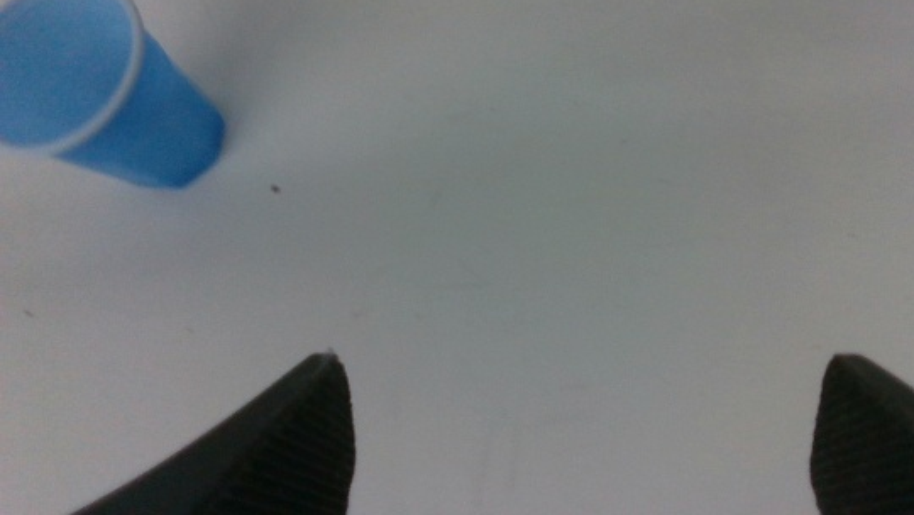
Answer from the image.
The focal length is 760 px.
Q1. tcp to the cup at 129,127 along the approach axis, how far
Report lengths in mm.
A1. 175mm ahead.

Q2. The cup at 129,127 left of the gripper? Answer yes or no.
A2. Yes

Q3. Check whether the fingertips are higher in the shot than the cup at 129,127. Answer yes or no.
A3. No.

